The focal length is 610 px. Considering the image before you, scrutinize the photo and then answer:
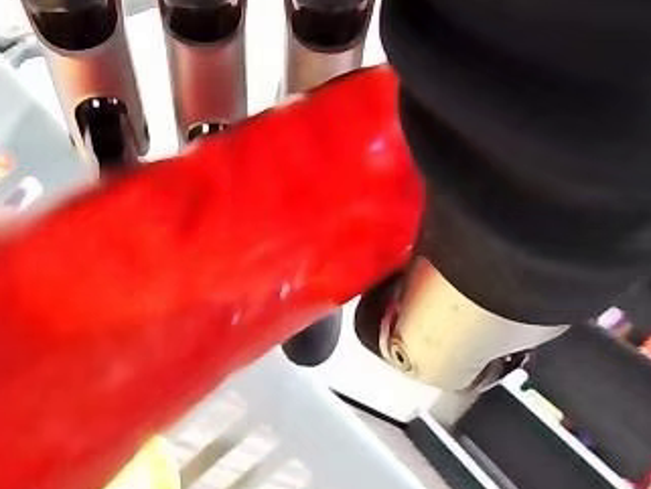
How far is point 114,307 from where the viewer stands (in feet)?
0.252

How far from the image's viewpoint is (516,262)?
0.077 m

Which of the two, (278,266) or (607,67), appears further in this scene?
(278,266)

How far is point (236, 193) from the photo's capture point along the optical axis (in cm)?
8.9

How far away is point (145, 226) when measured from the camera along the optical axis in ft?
0.271

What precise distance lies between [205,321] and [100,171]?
6.1 cm

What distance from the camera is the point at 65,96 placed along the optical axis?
0.117 metres

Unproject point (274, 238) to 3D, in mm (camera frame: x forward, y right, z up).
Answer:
(89, -7, 1)

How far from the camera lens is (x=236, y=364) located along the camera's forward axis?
0.089m

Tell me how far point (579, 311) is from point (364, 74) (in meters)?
0.052

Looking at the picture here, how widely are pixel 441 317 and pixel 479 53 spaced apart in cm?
5.2

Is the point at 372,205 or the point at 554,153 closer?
the point at 554,153

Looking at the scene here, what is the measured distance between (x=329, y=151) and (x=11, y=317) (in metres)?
0.050

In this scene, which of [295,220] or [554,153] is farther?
[295,220]

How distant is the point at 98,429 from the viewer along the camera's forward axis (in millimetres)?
76

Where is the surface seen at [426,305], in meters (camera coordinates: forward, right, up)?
(0.104, 0.017, -0.010)

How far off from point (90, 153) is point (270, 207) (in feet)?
0.189

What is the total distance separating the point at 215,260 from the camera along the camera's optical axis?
8.4 centimetres

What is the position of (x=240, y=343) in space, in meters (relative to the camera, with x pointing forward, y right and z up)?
(0.087, -0.012, -0.014)

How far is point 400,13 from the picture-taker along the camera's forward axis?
65 millimetres
